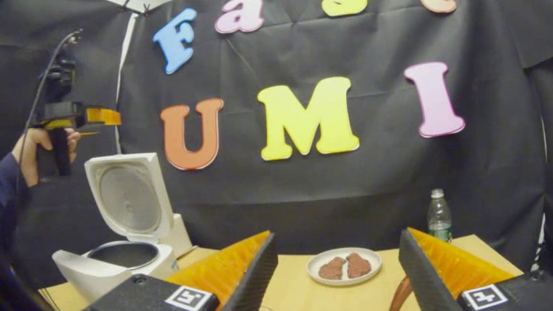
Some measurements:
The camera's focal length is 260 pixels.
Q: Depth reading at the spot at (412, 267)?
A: 10.9 cm
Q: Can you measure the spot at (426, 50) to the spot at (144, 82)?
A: 123.5 cm
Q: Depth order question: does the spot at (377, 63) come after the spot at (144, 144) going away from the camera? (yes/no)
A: no
